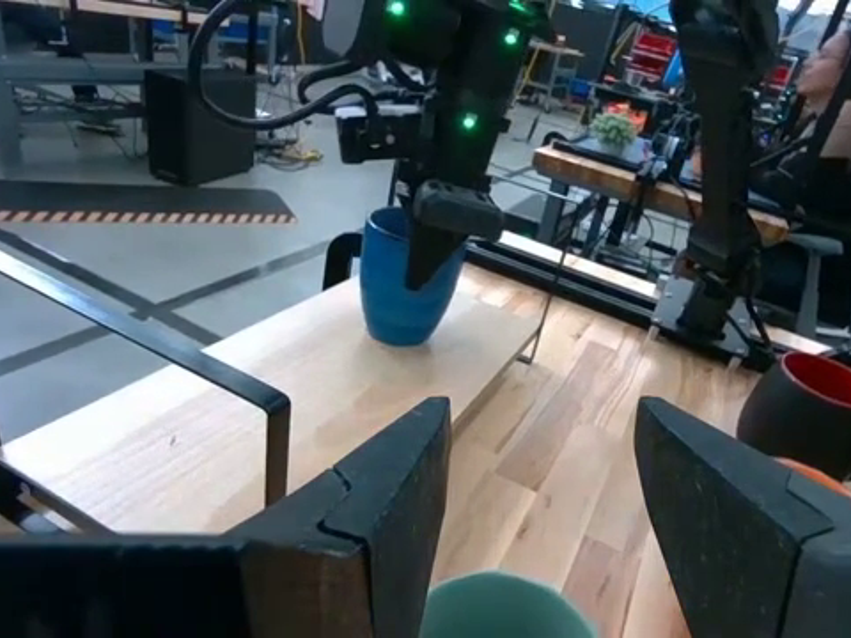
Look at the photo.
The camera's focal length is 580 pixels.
Numbering the items starting from the image's left edge, which gets number 1, the blue mug at (x=406, y=311) or the dark mug at (x=811, y=415)?
the blue mug
From the camera's view, which side of the dark mug at (x=811, y=415) should I push, right or left, to slide it toward the blue mug at (x=406, y=311)?
right
A rangefinder aimed at the teal green ceramic mug at (x=484, y=605) accidentally measured the blue mug at (x=406, y=311) instead. Is the resulting reading for the teal green ceramic mug at (x=484, y=605) too low or too high?
too high
